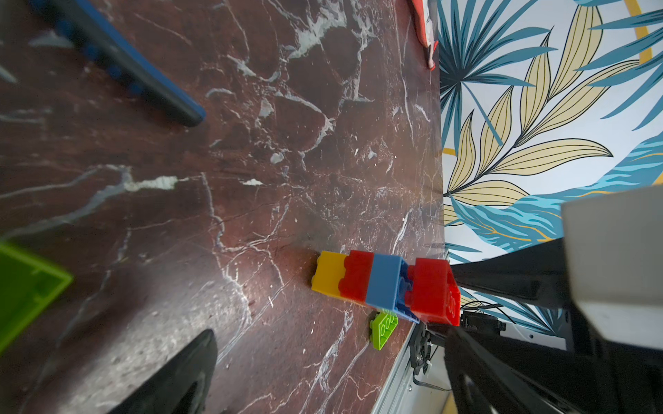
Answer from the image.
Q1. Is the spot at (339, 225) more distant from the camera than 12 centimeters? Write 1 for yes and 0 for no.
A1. 1

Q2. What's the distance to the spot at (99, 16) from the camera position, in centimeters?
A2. 8.0 centimeters.

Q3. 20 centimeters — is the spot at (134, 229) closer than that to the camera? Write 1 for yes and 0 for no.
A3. 1

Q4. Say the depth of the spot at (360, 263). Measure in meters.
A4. 0.164 meters.

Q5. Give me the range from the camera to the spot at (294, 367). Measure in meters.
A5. 0.184 meters.

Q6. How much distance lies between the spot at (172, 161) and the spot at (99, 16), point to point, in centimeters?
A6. 5.4 centimeters.

